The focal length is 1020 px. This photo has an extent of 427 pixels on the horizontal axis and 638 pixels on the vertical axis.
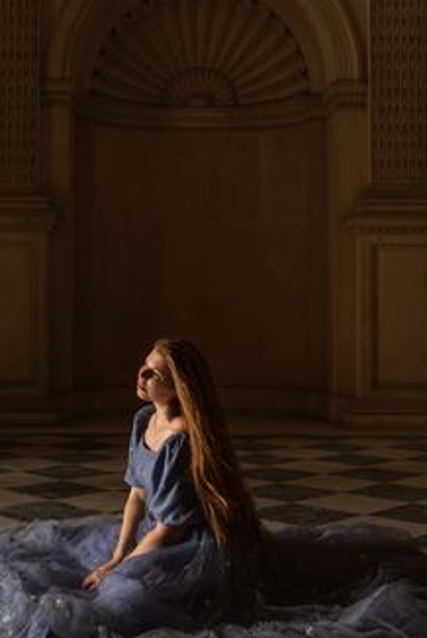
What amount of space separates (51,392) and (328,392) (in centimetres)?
270

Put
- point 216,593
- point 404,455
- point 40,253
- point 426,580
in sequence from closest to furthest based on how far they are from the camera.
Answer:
point 216,593 → point 426,580 → point 404,455 → point 40,253

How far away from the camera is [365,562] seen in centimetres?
376

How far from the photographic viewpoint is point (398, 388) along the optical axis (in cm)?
951

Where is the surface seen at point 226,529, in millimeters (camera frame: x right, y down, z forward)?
(36, 644, 3189)

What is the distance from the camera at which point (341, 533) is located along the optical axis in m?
4.14

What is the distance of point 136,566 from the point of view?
10.2 ft

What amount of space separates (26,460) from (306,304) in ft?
14.0

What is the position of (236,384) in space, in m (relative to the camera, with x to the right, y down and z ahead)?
(0.23, 0.68, 10.86)

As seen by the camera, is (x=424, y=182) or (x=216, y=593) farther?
(x=424, y=182)

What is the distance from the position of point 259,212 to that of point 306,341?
148 centimetres

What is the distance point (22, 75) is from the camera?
9378mm

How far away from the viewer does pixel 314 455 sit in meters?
7.80

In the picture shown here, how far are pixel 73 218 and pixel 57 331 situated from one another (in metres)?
1.15

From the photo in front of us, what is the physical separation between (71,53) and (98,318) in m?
2.73

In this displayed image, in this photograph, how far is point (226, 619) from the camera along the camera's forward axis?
3122mm

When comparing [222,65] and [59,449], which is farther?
[222,65]

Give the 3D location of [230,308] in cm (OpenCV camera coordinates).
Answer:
(17, -12, 1091)

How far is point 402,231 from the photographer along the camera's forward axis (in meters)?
9.44

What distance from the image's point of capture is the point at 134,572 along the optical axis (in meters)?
3.09

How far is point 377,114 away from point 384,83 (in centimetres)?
31

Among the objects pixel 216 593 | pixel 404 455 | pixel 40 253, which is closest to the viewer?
pixel 216 593

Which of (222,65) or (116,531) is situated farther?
(222,65)
